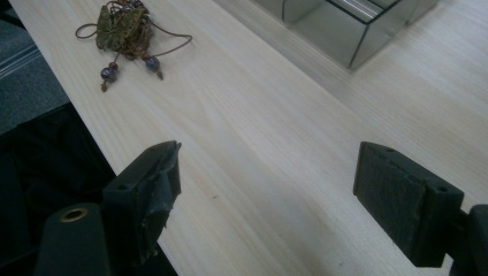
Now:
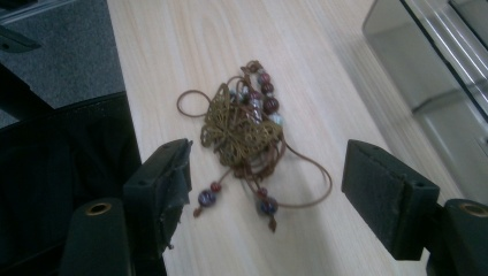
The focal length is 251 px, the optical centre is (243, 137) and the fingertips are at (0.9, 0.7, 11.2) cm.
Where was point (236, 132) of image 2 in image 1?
[117, 26]
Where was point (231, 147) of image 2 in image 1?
[116, 37]
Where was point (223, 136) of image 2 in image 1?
[110, 33]
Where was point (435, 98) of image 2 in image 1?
out of view
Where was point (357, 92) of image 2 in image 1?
out of view
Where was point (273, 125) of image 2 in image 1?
[138, 9]
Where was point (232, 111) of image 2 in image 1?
[112, 17]
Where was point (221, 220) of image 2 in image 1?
[125, 88]
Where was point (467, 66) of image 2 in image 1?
out of view
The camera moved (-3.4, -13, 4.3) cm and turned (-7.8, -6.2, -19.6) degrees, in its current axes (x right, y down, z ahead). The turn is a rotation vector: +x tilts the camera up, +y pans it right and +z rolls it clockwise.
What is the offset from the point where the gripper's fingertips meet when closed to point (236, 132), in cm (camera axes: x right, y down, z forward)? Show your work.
In image 1: (117, 26)
Lens distortion: small
With the camera's turn undone = (117, 26) rotated by (7.8, 6.2, 19.6) degrees = (191, -46)
Shift in y = -46 - 132 = -178 px
Pixels from centre = -46 - 137 = -183 px
Depth = (focal length × move down - pixels from centre × move ahead) / shift = (251 × (-13) - (-183) × 4.3) / (-178) = (-3263 - (-786.9)) / (-178) = -2476.1 / (-178) = 13.9 cm
Right of the camera = (x - centre x) × depth / focal length = (236 - 243) × 13.9 / 251 = -0.4 cm
Down from the camera = (y - centre y) × depth / focal length = (132 - 137) × 13.9 / 251 = -0.3 cm
From the fingertips = (right, down, depth) - fingertips = (-0.4, -0.3, 13.9) - (0.9, 0.7, 11.2) = (-1.3, -1.0, 2.7) cm
Would the fingertips close on that exact spot? no
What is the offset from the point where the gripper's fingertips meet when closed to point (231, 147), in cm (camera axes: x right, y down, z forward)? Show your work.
In image 1: (116, 37)
Lens distortion: small
With the camera's turn undone = (116, 37) rotated by (7.8, 6.2, 19.6) degrees = (187, -34)
Shift in y = -34 - 147 = -181 px
Pixels from centre = -34 - 137 = -171 px
Depth = (focal length × move down - pixels from centre × move ahead) / shift = (251 × (-13) - (-171) × 4.3) / (-181) = (-3263 - (-735.3)) / (-181) = -2527.7 / (-181) = 14.0 cm
Right of the camera = (x - centre x) × depth / focal length = (231 - 243) × 14.0 / 251 = -0.7 cm
Down from the camera = (y - centre y) × depth / focal length = (147 - 137) × 14.0 / 251 = 0.6 cm
From the fingertips = (right, down, depth) - fingertips = (-0.7, 0.6, 14.0) - (0.9, 0.7, 11.2) = (-1.6, -0.1, 2.8) cm
Would the fingertips close on that exact spot? no
